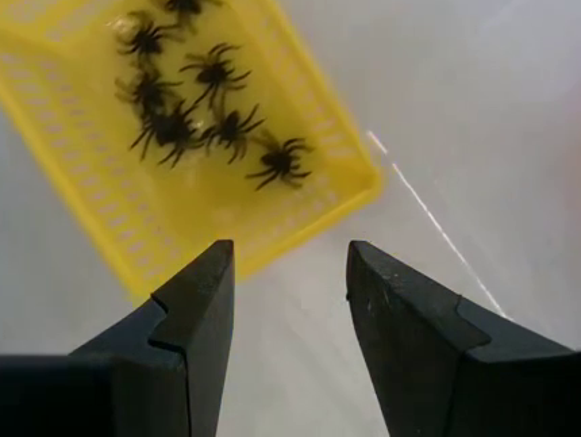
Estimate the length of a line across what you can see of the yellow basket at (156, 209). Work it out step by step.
Physical size ≈ 11.2 cm
Opposite edges: (48, 173), (285, 20)
Size in the image = sqrt((285 - 48)^2 + (173 - 20)^2) = 282 px
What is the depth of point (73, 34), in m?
0.215
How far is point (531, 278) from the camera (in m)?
0.229
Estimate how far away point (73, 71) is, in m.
0.220
